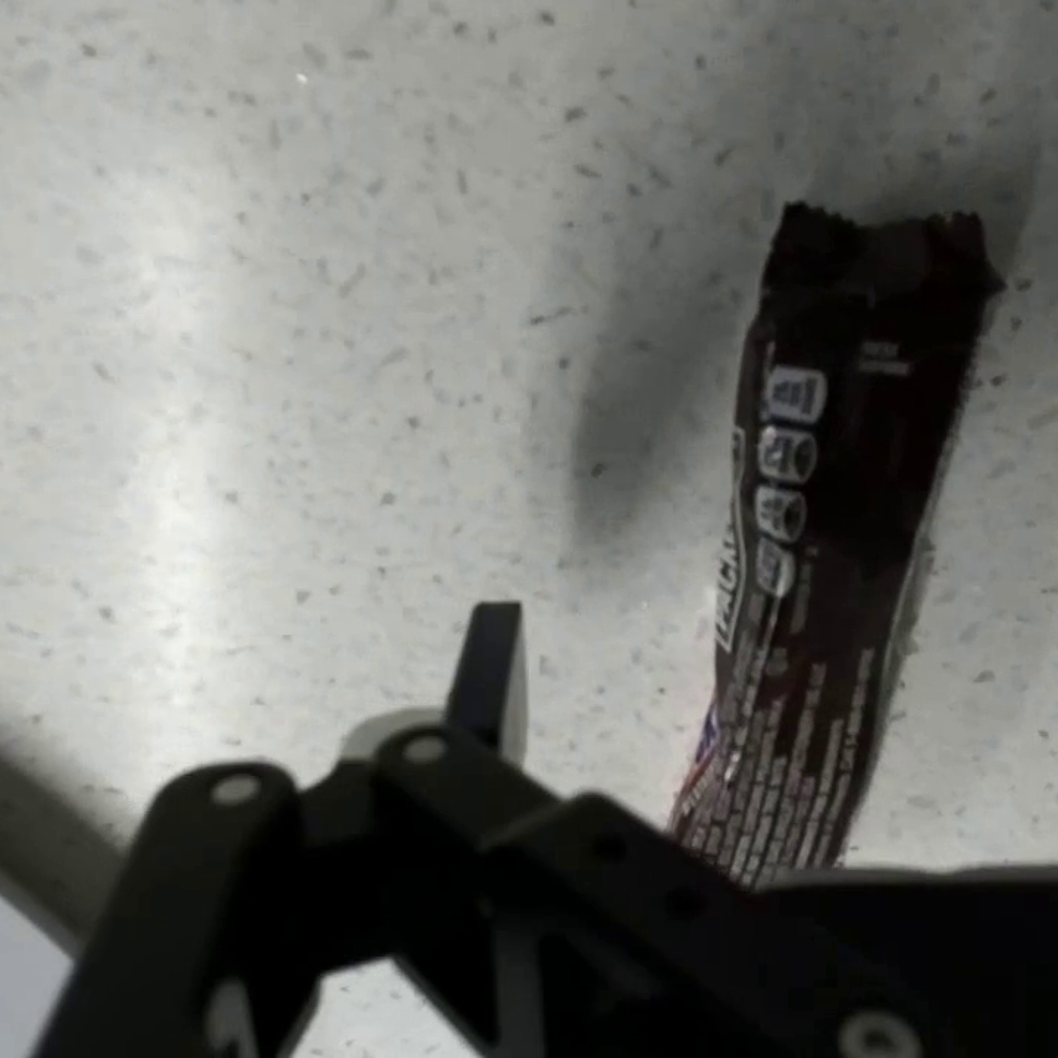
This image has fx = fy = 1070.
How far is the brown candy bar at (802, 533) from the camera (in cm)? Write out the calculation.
Actual size ≈ 2.8 cm
Endpoints: (730, 514), (913, 562)
Apparent size = sqrt((913 - 730)^2 + (562 - 514)^2) = 189 px
Distance = focal length * actual size / apparent size = 1070 * 2.8 / 189 = 15.9 cm
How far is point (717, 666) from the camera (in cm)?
17.1
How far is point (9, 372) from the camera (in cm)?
16.7
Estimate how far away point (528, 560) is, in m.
0.18
